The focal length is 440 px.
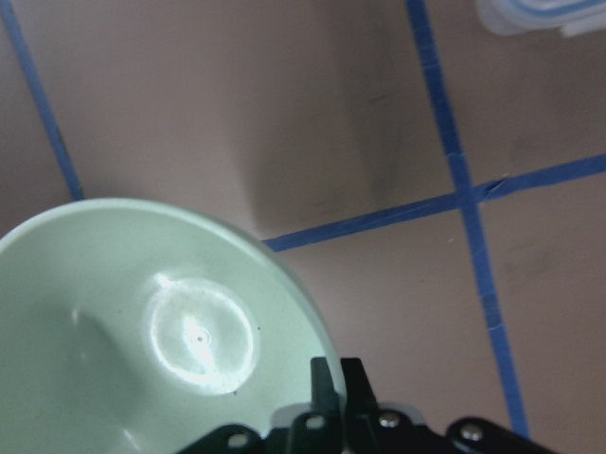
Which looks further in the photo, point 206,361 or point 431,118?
point 431,118

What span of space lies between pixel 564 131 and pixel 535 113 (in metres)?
0.019

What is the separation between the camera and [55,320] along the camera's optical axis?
6.70 inches

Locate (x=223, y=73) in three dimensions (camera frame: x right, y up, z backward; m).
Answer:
(-0.049, 0.092, -0.264)

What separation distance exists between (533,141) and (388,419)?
0.631 feet

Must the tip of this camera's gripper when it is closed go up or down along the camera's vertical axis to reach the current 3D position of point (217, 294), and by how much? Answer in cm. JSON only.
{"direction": "up", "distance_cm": 2.9}

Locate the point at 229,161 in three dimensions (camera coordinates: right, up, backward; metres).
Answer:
(-0.047, 0.041, -0.276)

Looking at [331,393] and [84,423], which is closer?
[331,393]

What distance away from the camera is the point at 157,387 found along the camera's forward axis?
193mm

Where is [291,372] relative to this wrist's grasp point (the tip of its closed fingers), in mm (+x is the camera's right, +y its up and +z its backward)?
(-17, 0, -13)

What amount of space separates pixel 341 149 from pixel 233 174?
70 millimetres

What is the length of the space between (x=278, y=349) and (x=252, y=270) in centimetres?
3.5

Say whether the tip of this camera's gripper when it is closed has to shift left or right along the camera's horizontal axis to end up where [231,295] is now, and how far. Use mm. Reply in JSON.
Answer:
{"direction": "left", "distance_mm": 42}

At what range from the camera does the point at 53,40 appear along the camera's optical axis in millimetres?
278

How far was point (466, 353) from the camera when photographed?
277 mm

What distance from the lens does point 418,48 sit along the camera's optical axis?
242 millimetres

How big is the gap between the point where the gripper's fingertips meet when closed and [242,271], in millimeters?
55

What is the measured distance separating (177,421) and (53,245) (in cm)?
9.4

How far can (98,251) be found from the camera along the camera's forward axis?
0.167 metres

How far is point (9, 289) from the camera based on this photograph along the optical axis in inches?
6.05

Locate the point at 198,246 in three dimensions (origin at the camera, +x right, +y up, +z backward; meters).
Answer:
(-0.041, -0.007, -0.169)

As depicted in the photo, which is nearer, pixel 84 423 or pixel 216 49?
pixel 84 423

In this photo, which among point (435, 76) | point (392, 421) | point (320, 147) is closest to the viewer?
point (392, 421)

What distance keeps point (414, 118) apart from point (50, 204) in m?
0.251

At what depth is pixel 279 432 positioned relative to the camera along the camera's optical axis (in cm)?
11.5

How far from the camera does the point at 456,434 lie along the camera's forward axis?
0.105 meters

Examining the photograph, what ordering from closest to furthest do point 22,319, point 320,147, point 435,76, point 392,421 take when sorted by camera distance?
1. point 392,421
2. point 22,319
3. point 435,76
4. point 320,147
